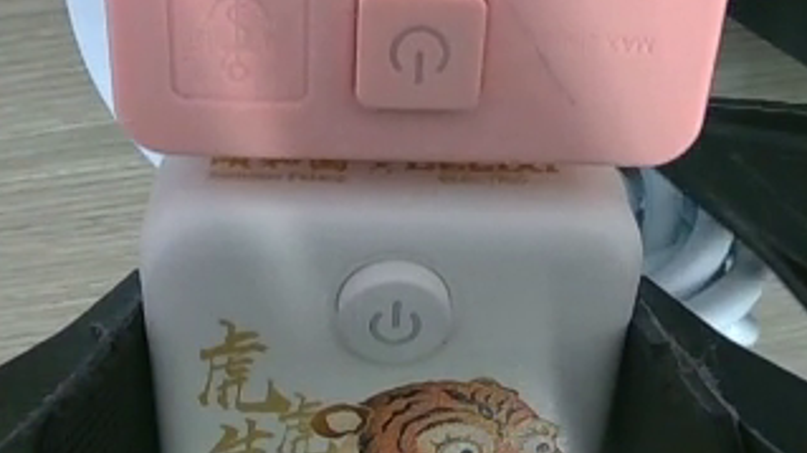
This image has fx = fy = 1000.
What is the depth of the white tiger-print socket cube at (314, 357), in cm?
11.2
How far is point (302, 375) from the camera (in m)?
0.11
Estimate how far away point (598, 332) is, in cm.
11.1
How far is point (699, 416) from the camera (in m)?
0.09
